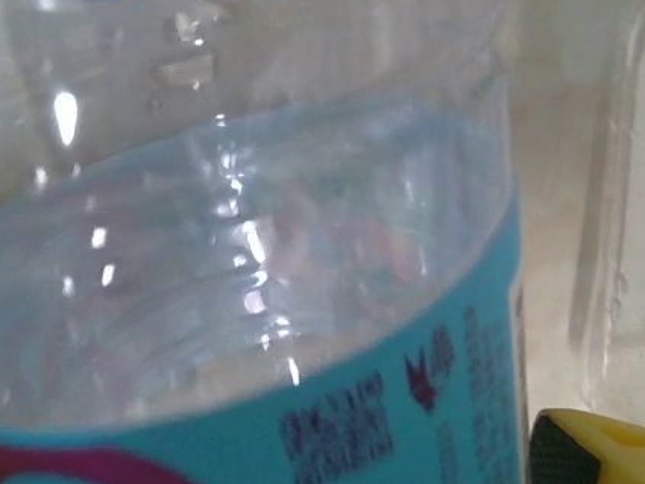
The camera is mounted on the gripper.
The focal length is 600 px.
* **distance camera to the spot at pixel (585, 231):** 5.6 inches.
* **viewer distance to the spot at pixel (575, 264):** 5.7 inches.
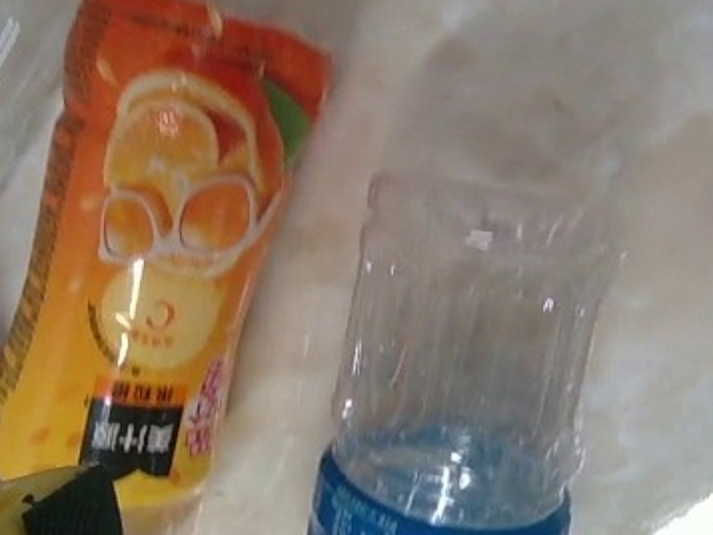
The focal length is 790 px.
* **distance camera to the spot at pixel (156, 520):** 8.3 inches.
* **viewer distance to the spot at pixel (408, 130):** 8.9 inches.
